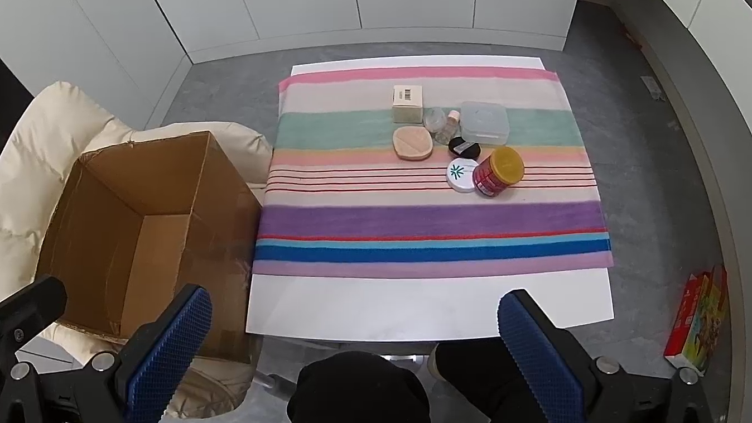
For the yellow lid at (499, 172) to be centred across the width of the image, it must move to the left.
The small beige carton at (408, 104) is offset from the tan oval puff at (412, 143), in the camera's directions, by 0.2 in to the left, 2.6 in up and 0.2 in forward.
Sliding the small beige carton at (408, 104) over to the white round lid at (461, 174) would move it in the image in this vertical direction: down.
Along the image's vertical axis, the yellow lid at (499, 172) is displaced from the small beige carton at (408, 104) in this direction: down.
